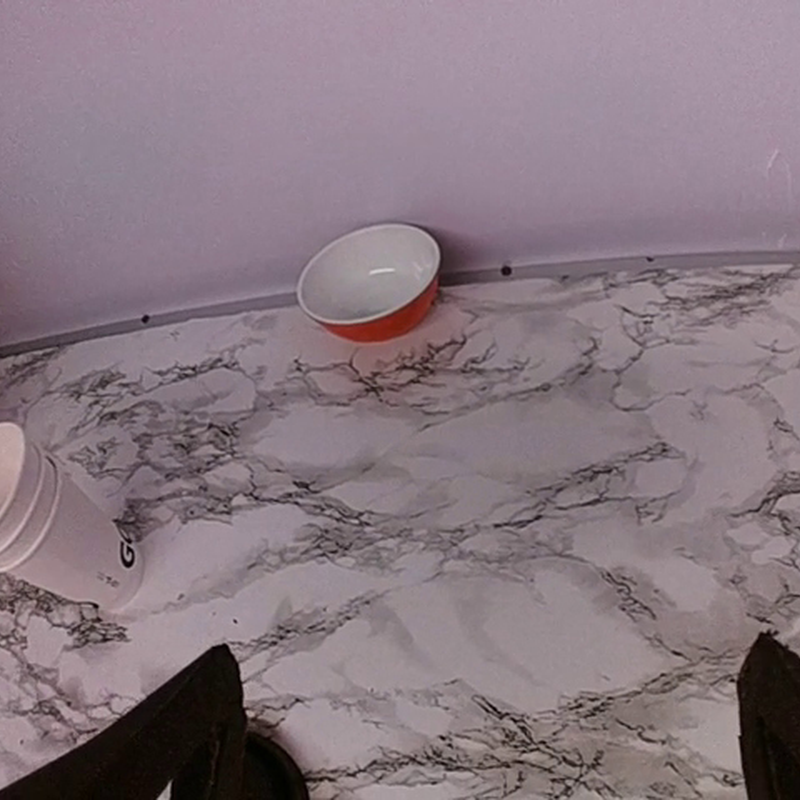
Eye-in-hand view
How far is the orange-and-white bowl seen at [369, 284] from where the fingertips are?
A) 71.3 centimetres
B) 120.4 centimetres
C) 25.0 centimetres
D) 42.2 centimetres
D
